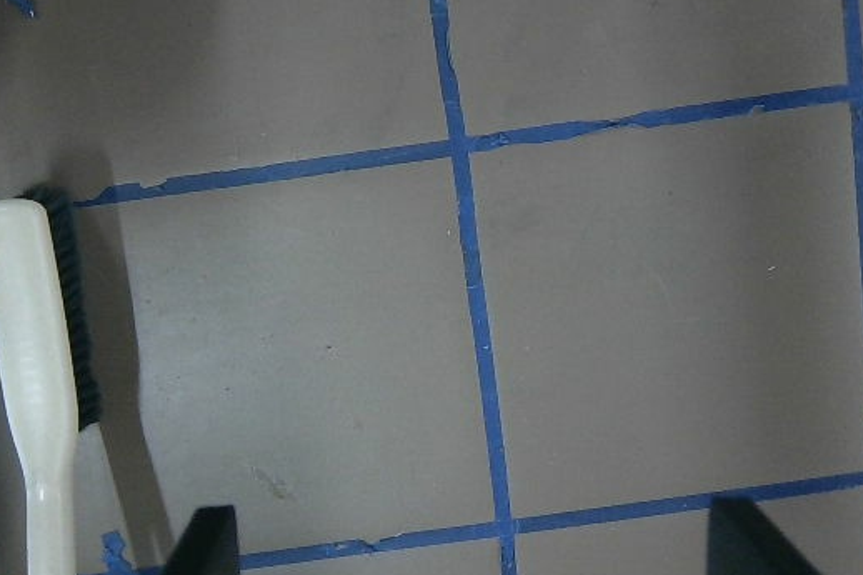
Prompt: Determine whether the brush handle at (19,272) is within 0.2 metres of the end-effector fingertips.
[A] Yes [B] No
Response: B

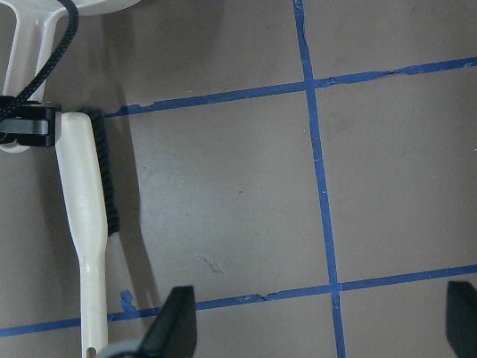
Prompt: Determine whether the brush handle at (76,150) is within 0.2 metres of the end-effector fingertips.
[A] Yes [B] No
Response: B

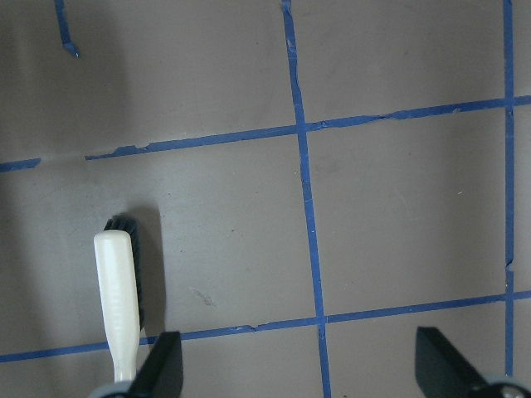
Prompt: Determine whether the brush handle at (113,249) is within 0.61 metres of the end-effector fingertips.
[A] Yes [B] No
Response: A

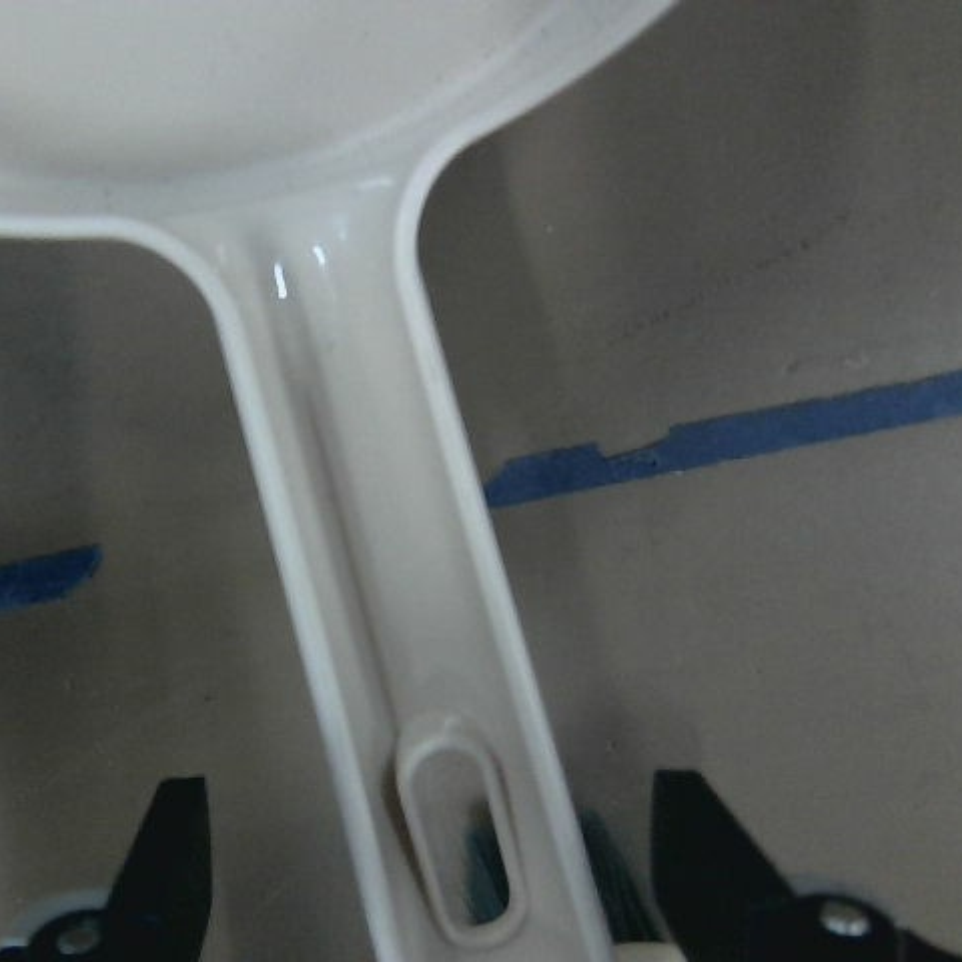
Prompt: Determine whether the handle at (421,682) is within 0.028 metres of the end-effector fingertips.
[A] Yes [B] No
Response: B

